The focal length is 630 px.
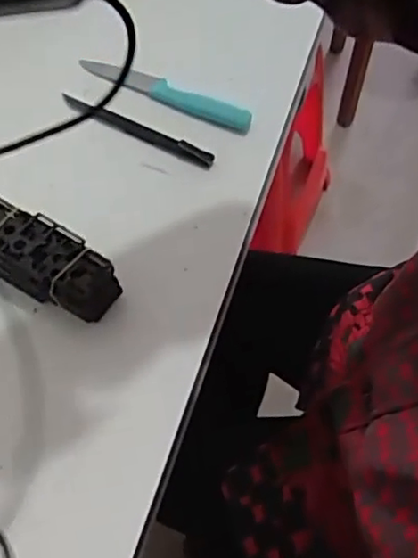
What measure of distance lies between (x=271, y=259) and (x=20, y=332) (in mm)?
386

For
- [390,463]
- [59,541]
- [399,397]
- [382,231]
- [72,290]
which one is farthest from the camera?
[382,231]

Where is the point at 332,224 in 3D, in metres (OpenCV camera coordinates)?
(0.303, -0.134, 1.546)

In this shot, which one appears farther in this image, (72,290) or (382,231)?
(382,231)

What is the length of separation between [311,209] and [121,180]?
3.377ft

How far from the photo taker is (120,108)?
593mm

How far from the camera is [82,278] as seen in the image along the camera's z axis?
0.45 m

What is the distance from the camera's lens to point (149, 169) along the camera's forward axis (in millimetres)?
564

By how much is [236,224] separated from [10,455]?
249 mm

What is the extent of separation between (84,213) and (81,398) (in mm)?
162

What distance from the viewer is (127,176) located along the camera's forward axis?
0.56 m

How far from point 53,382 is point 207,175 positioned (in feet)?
0.73

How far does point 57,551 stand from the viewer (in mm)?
408

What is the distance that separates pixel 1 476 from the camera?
423 millimetres

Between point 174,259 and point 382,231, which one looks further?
point 382,231

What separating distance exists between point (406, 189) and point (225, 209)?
1.12m

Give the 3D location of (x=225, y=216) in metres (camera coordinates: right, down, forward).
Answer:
(0.014, -0.052, 0.534)

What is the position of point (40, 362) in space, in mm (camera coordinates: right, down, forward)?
(-124, 62, 470)

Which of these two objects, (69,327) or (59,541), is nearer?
(59,541)

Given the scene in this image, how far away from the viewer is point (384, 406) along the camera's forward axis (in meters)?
0.36

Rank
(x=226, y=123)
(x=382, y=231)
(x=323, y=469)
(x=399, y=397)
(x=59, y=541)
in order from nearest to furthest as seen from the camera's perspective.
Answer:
(x=399, y=397) → (x=59, y=541) → (x=323, y=469) → (x=226, y=123) → (x=382, y=231)

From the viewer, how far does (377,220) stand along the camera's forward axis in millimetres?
1549

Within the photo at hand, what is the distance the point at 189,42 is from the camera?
0.60 m
